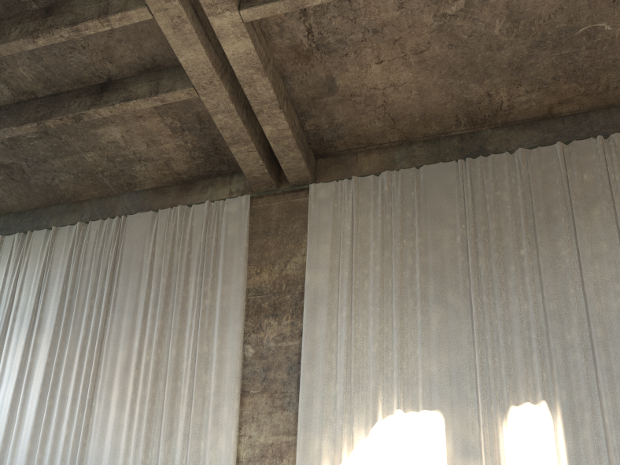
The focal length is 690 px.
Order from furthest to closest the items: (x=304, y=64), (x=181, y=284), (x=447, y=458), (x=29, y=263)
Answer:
(x=29, y=263), (x=181, y=284), (x=304, y=64), (x=447, y=458)

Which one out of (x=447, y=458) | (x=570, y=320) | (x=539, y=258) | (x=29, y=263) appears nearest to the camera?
(x=447, y=458)

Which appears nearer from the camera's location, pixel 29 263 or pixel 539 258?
pixel 539 258

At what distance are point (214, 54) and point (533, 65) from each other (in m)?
4.70

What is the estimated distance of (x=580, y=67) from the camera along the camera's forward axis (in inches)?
429

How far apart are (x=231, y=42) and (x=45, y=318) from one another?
5.98 meters

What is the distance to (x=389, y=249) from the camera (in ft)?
36.3

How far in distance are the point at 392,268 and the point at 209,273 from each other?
3113mm

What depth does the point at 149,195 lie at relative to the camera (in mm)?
13434

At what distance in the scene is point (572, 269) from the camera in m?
9.92

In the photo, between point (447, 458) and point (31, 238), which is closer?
point (447, 458)

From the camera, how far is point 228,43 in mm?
9984

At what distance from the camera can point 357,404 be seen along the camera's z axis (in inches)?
381

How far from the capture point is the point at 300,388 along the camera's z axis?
10.1 m

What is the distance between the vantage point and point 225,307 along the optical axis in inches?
444

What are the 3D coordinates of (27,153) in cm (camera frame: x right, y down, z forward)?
(-510, -139, 1279)

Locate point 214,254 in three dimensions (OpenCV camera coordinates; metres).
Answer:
(-1.64, 0.38, 11.95)

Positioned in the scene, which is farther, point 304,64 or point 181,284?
point 181,284

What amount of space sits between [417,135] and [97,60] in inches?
206

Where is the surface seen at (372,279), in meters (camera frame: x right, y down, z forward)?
(0.97, 0.73, 10.75)

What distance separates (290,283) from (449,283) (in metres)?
2.60

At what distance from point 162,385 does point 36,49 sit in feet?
17.7

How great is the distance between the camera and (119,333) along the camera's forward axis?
38.1ft
